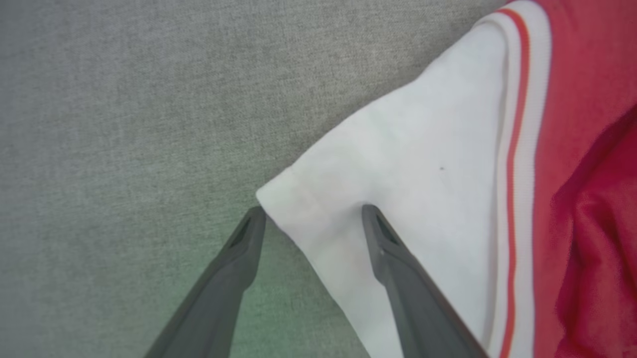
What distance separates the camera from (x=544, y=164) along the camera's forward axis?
104mm

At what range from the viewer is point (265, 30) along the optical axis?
4.53 inches

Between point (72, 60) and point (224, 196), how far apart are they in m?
0.101

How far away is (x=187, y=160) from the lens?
0.375 feet

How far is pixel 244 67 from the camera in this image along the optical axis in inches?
4.53

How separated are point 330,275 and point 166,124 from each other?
0.102m

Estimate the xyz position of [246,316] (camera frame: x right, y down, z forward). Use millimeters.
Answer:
(-32, 65, 107)

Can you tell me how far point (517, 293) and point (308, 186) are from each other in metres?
0.104

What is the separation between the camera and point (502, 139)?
0.105m

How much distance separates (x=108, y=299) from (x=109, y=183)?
0.054 meters

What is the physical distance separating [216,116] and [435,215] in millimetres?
109

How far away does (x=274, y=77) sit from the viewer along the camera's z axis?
4.56 inches

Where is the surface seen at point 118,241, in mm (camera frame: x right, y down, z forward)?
(-93, 33, 111)

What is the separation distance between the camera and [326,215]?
0.105 metres

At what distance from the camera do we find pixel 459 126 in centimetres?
10.6

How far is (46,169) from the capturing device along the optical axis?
11.1 centimetres

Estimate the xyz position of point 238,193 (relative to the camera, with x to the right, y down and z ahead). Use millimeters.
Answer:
(-37, 10, 113)

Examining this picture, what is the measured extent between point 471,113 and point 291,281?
108 millimetres
